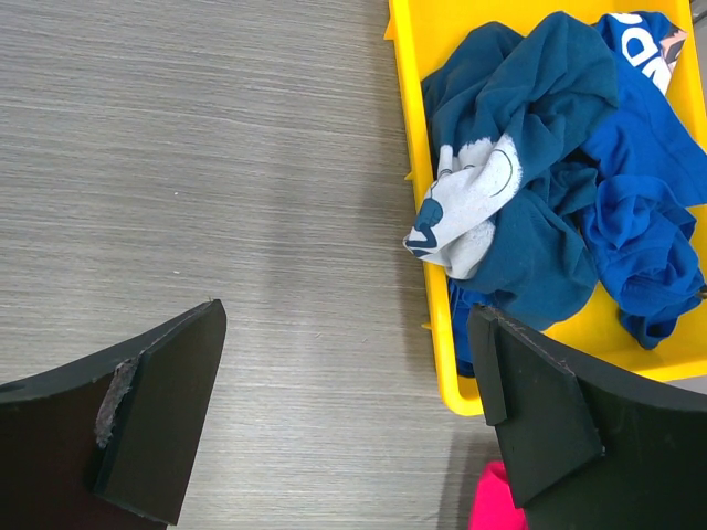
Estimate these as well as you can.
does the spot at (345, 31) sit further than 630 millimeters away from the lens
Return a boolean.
False

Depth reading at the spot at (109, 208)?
About 345 millimeters.

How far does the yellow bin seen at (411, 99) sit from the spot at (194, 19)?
About 202 millimeters.

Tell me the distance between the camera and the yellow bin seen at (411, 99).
About 318 millimeters.

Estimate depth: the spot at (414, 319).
About 371 millimeters.

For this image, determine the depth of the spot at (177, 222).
About 351 millimeters.

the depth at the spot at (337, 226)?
About 368 millimeters.

